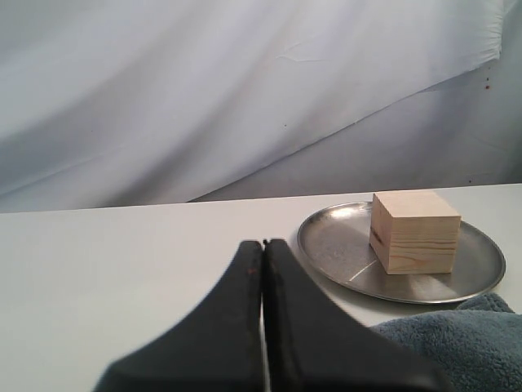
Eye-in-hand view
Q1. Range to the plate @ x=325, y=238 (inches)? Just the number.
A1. 18.2

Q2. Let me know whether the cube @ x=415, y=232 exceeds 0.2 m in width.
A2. no

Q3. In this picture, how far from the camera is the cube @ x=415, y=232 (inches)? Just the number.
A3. 14.6

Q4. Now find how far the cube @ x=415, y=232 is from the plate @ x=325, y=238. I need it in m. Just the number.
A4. 0.115

